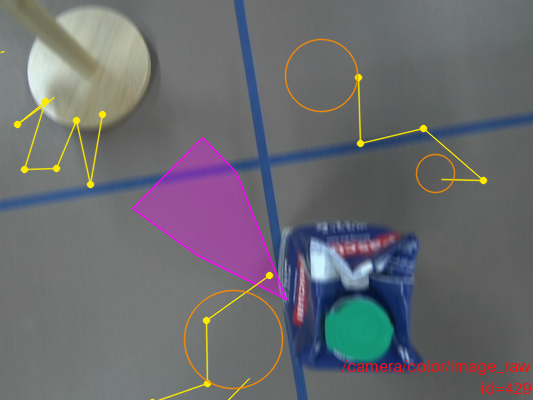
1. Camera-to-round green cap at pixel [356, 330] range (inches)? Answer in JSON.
{"result_in": 7.8}
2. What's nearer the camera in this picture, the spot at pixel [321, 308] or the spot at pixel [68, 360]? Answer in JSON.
{"result": "spot at pixel [321, 308]"}
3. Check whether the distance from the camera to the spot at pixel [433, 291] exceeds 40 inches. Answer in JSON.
{"result": false}
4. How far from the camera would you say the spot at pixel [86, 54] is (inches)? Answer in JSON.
{"result_in": 14.7}
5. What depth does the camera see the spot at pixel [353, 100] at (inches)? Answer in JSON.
{"result_in": 15.8}
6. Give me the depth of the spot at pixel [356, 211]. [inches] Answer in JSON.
{"result_in": 15.4}
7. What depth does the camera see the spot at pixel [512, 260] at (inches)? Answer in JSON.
{"result_in": 15.2}
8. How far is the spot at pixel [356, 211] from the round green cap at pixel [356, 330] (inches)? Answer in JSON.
{"result_in": 8.2}
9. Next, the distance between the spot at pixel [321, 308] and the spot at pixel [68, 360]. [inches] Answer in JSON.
{"result_in": 12.3}
